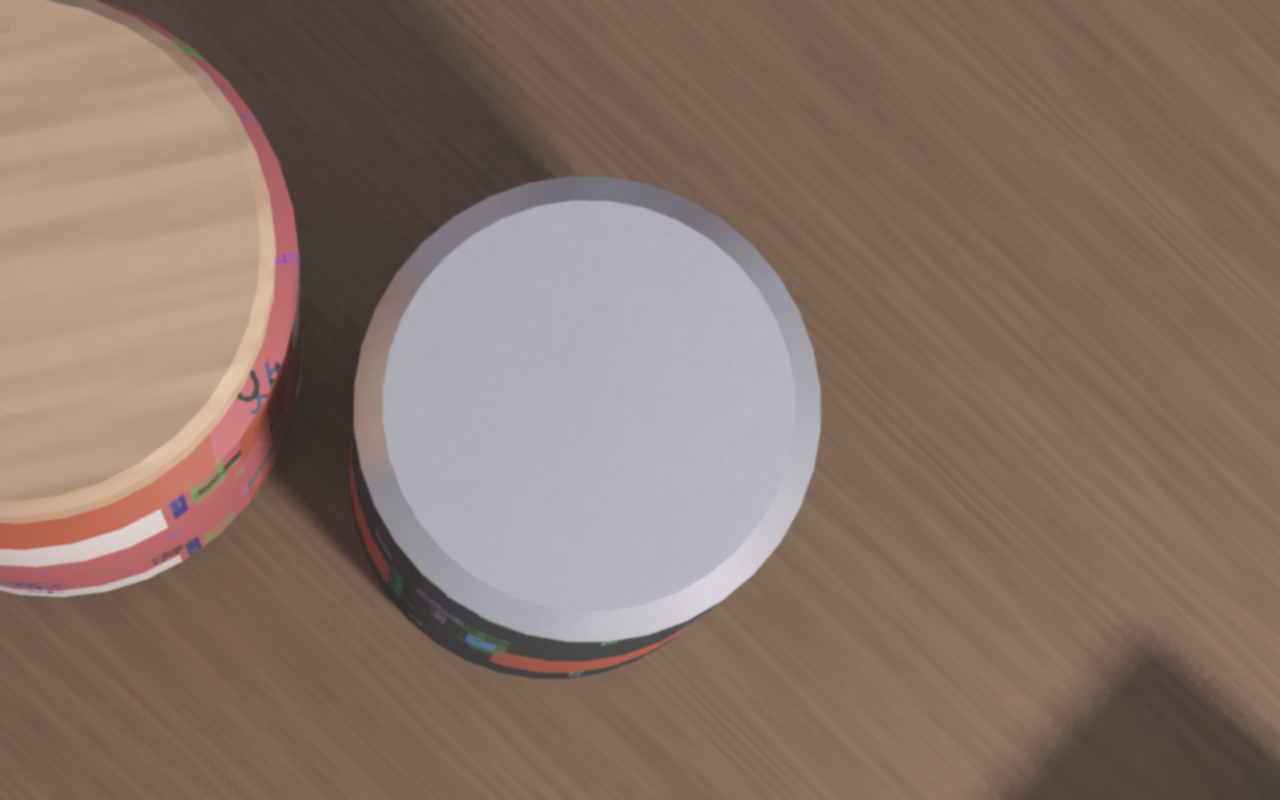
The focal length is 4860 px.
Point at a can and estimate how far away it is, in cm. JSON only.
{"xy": [578, 425], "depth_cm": 68.0}
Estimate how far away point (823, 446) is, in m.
0.81
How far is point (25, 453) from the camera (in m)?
0.67
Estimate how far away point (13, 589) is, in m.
0.78
